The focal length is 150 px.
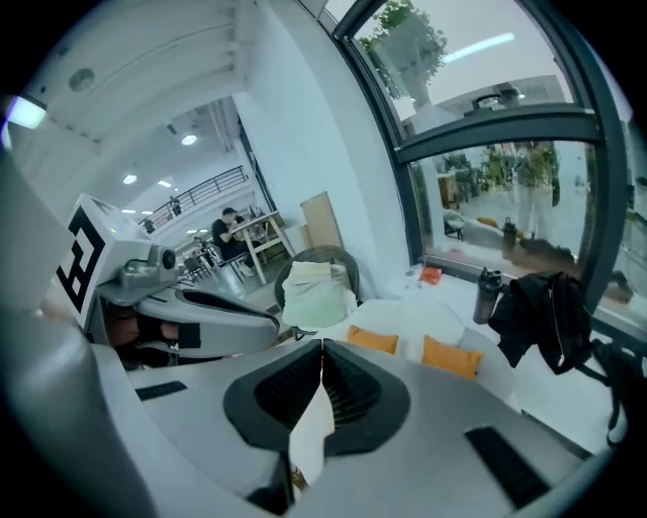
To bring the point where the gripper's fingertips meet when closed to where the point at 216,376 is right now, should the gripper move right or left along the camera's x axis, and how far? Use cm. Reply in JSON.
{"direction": "left", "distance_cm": 3.7}

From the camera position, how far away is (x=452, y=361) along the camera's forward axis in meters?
0.311

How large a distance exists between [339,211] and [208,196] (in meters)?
6.659

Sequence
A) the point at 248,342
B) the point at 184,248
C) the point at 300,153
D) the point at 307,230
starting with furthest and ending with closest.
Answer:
the point at 184,248
the point at 307,230
the point at 300,153
the point at 248,342

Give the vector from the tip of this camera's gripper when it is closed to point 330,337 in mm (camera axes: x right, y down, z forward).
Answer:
(36, 268, 520)

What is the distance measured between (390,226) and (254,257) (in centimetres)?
150.1

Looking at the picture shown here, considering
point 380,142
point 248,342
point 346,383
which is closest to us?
point 346,383

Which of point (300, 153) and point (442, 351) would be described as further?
point (300, 153)

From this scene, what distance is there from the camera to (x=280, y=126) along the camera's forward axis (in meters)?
0.967

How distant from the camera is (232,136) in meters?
4.227

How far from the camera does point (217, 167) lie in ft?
15.882

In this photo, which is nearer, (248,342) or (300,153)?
(248,342)

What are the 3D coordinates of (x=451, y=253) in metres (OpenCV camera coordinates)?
(0.784, -0.064, 0.772)

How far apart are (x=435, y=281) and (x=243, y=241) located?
8.035 feet

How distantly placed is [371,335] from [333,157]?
0.821 meters

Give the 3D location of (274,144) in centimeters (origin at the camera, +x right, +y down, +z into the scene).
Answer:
(-49.7, -121.5, 127.3)

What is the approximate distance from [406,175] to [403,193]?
108mm

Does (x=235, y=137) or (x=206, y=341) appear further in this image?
(x=235, y=137)

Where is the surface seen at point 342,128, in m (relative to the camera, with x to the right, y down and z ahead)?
(0.083, -0.594, 0.539)

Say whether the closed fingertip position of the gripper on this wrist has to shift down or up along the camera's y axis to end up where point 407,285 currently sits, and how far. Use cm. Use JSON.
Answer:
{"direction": "down", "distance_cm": 6.9}

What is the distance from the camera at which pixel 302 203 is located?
140.7 cm

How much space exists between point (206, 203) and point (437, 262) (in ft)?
23.676

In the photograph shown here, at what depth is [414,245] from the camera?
2.800 feet

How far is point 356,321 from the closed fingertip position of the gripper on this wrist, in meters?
0.562

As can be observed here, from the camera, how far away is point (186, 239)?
446.9cm

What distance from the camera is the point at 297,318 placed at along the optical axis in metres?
0.756

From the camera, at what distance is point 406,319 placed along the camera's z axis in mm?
512
